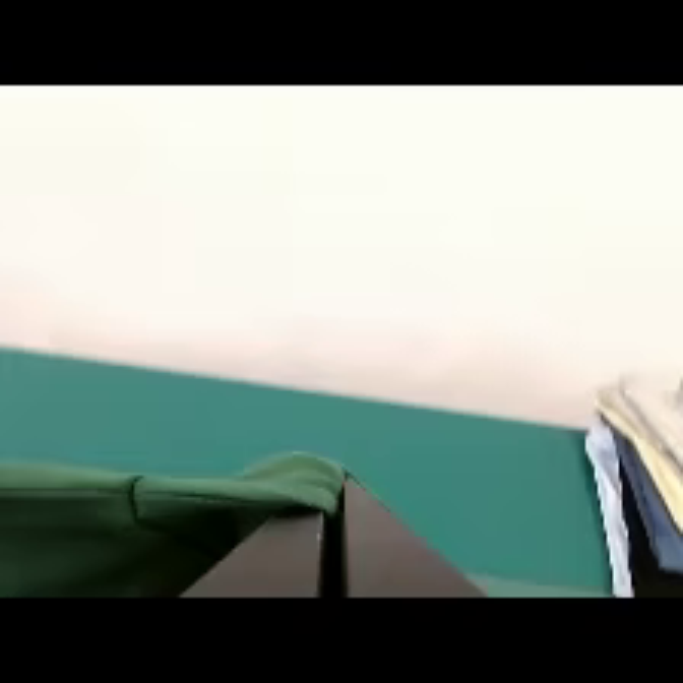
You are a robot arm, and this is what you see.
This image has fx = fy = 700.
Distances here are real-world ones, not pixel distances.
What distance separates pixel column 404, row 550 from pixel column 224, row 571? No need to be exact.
31 mm.
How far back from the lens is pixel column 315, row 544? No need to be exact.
123 mm.
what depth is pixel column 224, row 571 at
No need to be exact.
112 mm.
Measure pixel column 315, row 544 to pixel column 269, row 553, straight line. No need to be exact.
10 mm.
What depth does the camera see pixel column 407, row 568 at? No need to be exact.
111 mm.
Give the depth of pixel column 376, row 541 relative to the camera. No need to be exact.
122 mm.
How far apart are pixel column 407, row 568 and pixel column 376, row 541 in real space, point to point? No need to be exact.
11 mm.
